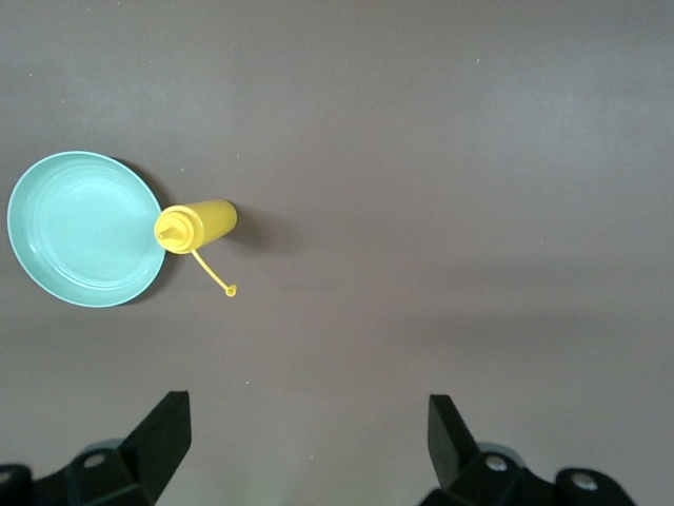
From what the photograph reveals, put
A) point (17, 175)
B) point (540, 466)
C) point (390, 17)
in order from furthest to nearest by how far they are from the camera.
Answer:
point (540, 466)
point (17, 175)
point (390, 17)

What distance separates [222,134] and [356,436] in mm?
458

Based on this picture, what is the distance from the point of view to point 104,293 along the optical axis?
53.5 centimetres

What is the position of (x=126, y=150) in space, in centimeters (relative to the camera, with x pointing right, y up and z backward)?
(-26.9, 13.3, -51.3)

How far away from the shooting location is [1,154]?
0.515m

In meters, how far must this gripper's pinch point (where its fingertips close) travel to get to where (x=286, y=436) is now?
0.483

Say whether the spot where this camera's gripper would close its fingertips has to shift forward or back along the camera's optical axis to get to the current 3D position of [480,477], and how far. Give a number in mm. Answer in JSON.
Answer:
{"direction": "back", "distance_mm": 65}

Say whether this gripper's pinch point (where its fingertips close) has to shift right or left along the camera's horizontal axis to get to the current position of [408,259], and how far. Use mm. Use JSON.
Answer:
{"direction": "right", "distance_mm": 101}

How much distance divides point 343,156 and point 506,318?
30.9cm

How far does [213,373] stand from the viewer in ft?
1.885

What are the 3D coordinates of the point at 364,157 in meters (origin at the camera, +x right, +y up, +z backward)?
(0.032, 0.122, -0.512)

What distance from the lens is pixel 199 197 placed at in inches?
20.66

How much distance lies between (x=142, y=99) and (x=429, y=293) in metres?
0.441

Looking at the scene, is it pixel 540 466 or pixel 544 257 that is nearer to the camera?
pixel 544 257

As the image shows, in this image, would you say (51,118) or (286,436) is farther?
(286,436)

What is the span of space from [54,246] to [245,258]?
0.252 metres

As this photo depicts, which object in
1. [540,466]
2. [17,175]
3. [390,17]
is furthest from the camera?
[540,466]

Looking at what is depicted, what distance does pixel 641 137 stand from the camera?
506mm

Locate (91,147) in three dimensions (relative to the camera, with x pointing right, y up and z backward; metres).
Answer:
(-0.315, 0.137, -0.512)

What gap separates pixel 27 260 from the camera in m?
0.520

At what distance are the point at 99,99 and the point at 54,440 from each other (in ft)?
1.614

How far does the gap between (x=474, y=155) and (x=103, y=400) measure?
0.615 meters

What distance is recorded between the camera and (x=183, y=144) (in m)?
0.511

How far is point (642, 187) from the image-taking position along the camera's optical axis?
51.8 cm

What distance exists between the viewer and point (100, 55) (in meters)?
0.490

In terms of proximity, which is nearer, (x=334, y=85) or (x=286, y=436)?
(x=334, y=85)

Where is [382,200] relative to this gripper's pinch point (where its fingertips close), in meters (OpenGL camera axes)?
(0.066, 0.129, -0.359)
